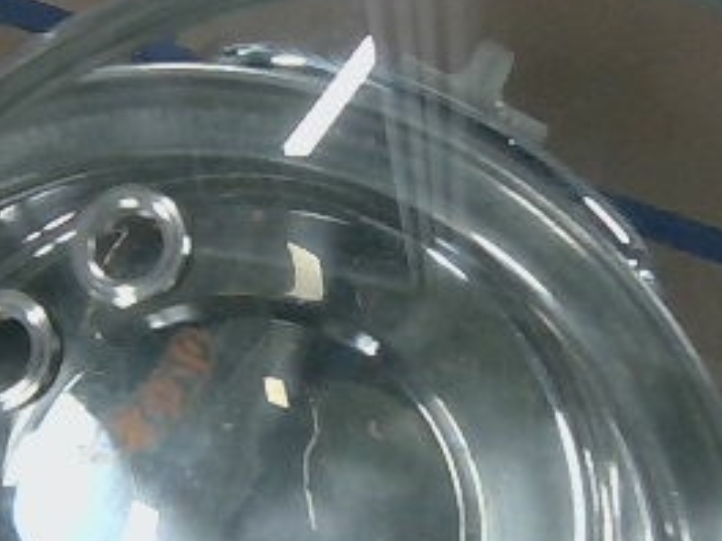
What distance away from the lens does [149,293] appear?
235 mm

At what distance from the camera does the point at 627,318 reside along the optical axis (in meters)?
0.24

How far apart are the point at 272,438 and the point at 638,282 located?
0.08 m

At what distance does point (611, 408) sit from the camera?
24.8 centimetres

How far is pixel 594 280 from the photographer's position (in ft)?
0.77

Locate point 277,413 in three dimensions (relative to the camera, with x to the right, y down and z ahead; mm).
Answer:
(-17, 30, 261)

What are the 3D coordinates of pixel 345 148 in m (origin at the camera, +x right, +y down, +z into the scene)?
(-0.002, -0.020, 0.216)

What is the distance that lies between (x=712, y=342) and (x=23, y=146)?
0.25 m

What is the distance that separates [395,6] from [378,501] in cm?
11.4

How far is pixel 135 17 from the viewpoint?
7.41 inches

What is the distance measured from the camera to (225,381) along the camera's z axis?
257mm

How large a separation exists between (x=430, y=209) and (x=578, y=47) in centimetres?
17.4

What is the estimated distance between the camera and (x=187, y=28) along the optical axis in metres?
0.19

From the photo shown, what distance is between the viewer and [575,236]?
230 mm

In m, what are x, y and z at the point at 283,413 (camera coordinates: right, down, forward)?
(-0.016, 0.030, 0.262)

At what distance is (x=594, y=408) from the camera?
249 mm

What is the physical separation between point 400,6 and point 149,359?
90mm

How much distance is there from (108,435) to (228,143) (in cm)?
7.2
